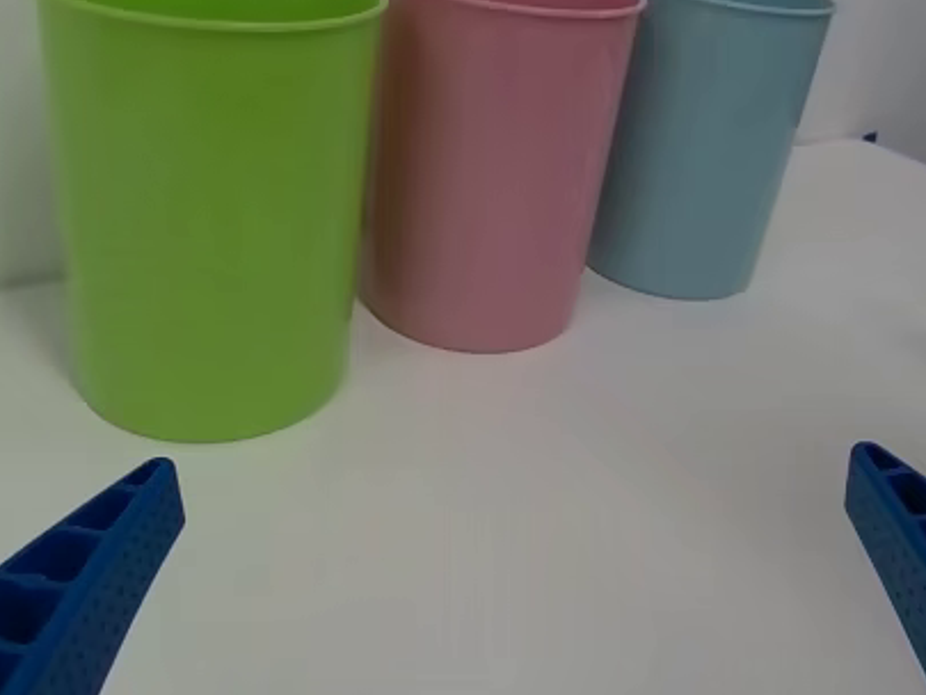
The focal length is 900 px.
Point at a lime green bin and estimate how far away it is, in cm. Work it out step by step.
Position in the image: (211, 156)
Edges: (60, 194), (360, 194)
Span in the image = 360 - 60 = 300 px
Physical span: about 13.4 cm
Depth = focal length * physical span / span in the image = 900 * 13.4 / 300 = 40.2 cm
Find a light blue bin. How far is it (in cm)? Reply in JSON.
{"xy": [714, 99], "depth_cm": 57.8}
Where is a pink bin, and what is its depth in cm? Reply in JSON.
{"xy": [497, 115], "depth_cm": 48.3}
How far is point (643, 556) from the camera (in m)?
0.415
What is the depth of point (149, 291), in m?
0.409
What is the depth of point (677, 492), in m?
0.457
